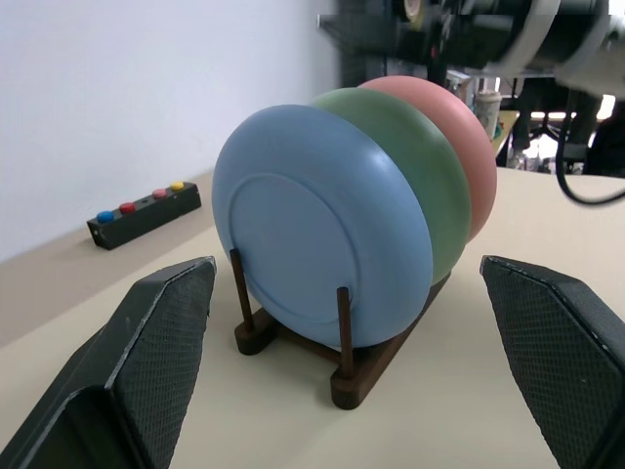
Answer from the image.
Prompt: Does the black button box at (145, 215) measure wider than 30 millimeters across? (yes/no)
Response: yes

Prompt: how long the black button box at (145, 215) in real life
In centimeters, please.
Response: Around 17.4 centimeters long.

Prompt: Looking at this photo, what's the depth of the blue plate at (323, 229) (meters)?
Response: 0.236 meters from the camera.

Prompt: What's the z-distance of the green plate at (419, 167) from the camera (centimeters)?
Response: Maybe 25.5 centimeters.

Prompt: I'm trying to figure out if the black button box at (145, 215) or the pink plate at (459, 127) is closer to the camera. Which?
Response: The pink plate, it seems.

